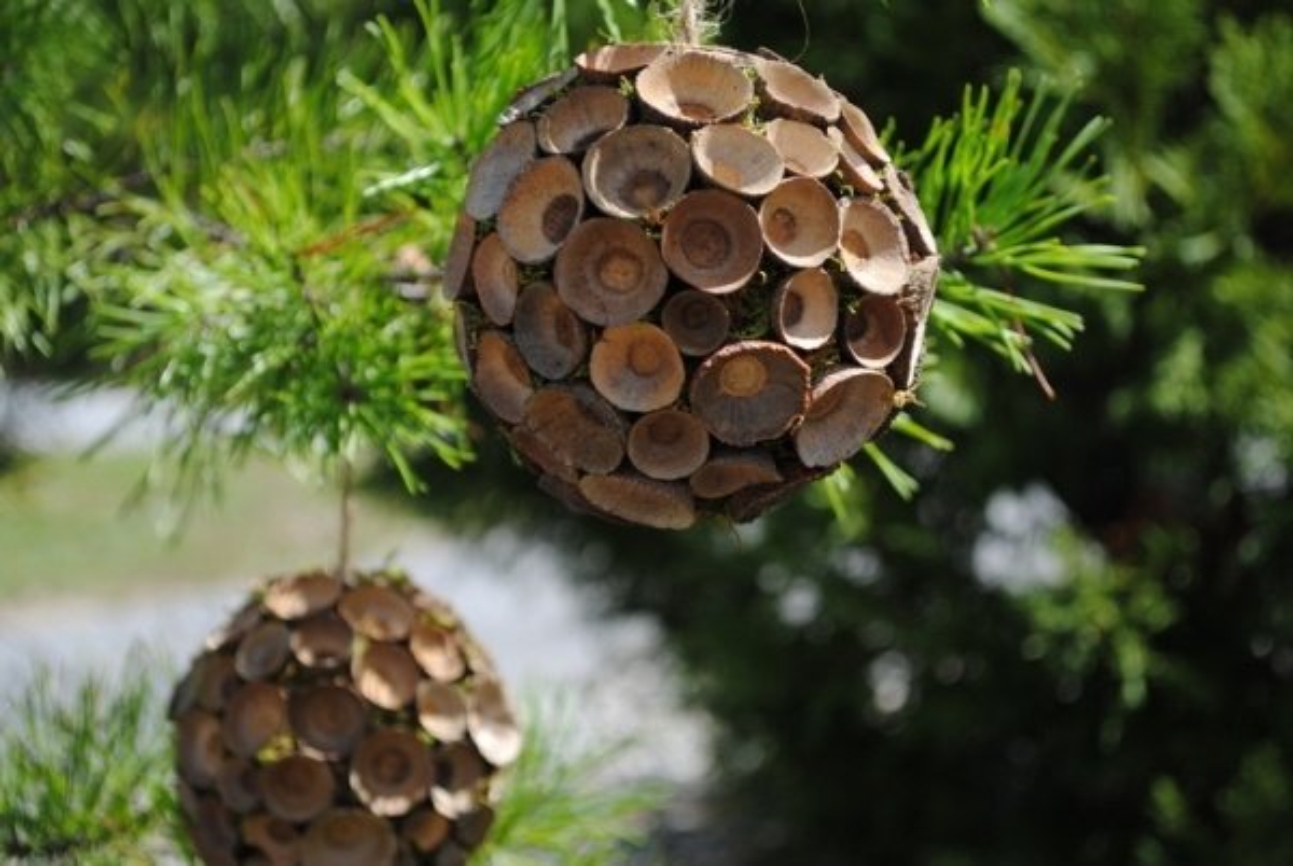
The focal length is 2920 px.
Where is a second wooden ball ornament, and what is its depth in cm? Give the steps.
Pixel: (686, 281)
Edges: (488, 151), (893, 414)
Apparent size = √((893 - 488)² + (414 - 151)²) = 483 px
Physical size ≈ 9.8 cm
Depth = focal length × physical size / apparent size = 2920 × 9.8 / 483 = 59.2 cm
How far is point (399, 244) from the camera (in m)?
0.770
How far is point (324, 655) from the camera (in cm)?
74.0
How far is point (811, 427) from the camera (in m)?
0.599
